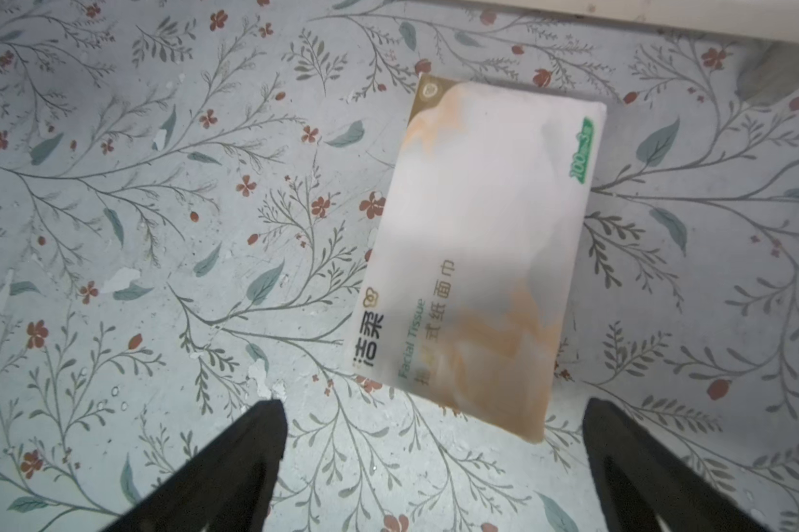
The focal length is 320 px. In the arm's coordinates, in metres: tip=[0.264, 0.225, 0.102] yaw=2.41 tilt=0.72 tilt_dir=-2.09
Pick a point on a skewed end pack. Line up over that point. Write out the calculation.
Skewed end pack: pixel (455, 324)
Where the gripper would land: (450, 396)
Offset right in the image ≈ 0.002 m
Offset up in the image ≈ 0.026 m
Image right, in the arm's axes = (cos(yaw), sin(yaw)) = (cos(2.41), sin(2.41)) = (-0.744, 0.668)
Image up, in the arm's axes = (-sin(yaw), cos(yaw)) = (-0.668, -0.744)
Move = offset right × image right + offset up × image up = 0.002 × (-0.744, 0.668) + 0.026 × (-0.668, -0.744) = (-0.019, -0.018) m
New position = tip + move = (0.264, 0.225) + (-0.019, -0.018) = (0.245, 0.207) m
Length of the move = √((-0.019)² + (-0.018)²) = 0.026 m
Lined up before the move (within 0.02 m)? 0.026 ≥ 0.02, so no
